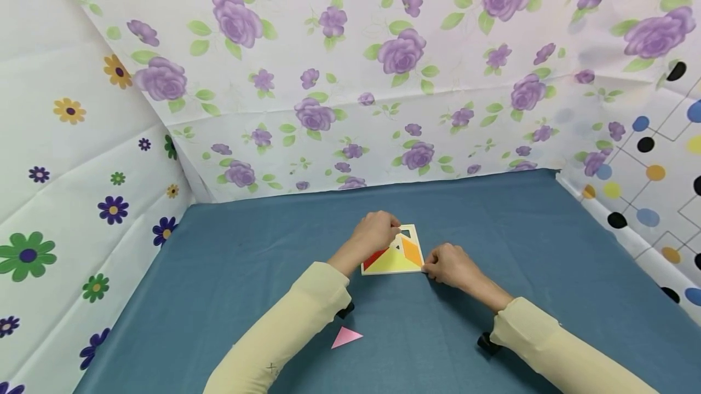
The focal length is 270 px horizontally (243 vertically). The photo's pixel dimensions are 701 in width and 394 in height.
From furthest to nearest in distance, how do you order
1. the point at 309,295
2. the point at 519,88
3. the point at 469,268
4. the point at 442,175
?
the point at 442,175, the point at 519,88, the point at 469,268, the point at 309,295

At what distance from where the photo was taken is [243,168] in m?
0.665

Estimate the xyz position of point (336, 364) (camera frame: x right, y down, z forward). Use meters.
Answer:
(-0.026, 0.297, 0.431)

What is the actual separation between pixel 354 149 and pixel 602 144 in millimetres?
544

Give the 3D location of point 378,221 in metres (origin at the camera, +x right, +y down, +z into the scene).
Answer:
(0.046, 0.046, 0.476)

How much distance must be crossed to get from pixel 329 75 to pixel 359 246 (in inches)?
14.41

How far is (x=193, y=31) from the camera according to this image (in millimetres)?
458

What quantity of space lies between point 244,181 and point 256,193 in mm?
51

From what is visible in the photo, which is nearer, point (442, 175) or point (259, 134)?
point (259, 134)

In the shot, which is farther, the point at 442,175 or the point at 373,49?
the point at 442,175

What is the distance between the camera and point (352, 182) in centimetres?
72.2

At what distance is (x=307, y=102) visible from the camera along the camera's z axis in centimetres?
54.9

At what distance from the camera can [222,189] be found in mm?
706

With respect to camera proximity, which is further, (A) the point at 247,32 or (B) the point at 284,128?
(B) the point at 284,128

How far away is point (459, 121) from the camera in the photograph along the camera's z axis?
610 millimetres

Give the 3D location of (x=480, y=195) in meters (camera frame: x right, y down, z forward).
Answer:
(0.333, -0.007, 0.699)

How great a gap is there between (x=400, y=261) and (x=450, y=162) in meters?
0.318

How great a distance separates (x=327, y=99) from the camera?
0.551 meters

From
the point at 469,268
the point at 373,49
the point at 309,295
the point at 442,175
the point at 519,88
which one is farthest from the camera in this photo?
the point at 442,175

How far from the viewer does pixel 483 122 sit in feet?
2.012

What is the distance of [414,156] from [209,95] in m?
0.477

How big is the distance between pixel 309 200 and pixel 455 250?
40.7cm

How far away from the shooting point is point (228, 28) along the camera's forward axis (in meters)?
0.461
